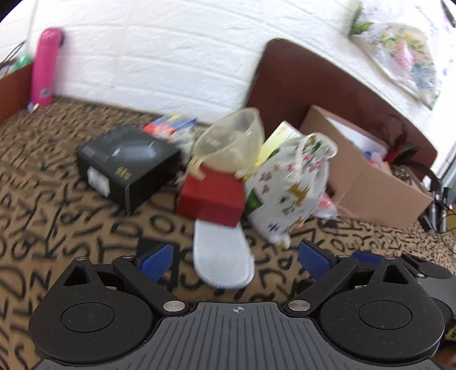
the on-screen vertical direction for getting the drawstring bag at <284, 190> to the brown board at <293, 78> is up
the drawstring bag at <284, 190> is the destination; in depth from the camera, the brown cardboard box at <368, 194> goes closer
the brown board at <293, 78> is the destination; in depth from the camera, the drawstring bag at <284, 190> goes farther
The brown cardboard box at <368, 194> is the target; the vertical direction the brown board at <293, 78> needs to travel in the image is down.
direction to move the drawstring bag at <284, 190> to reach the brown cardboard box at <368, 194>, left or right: right
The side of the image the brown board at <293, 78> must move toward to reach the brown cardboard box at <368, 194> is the right.
